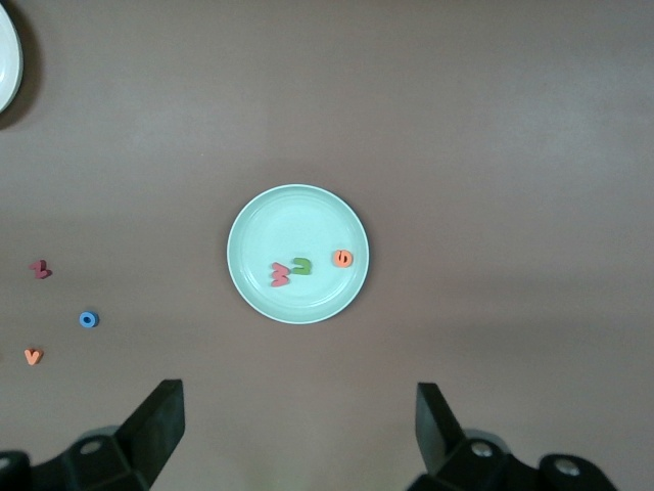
### Camera distance of the green plate at pixel column 296, row 211?
560 mm

### Report the depth difference of point column 580, row 215 with respect to point column 51, row 473.
452 mm

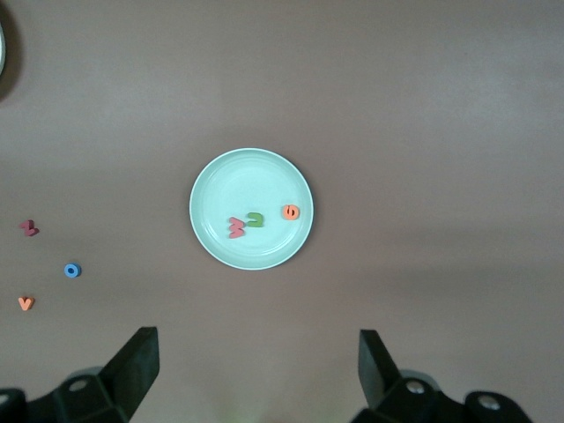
### Camera distance of point column 175, row 272?
600 mm

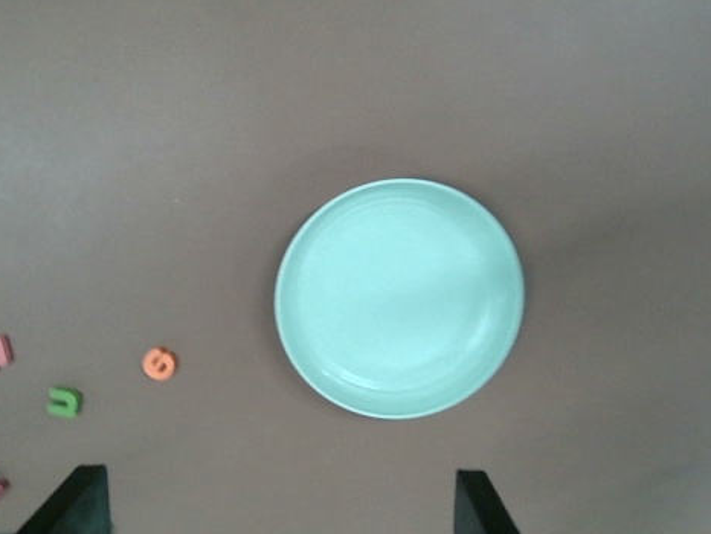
### Camera distance of the pale green plate at pixel column 398, row 296?
496 mm

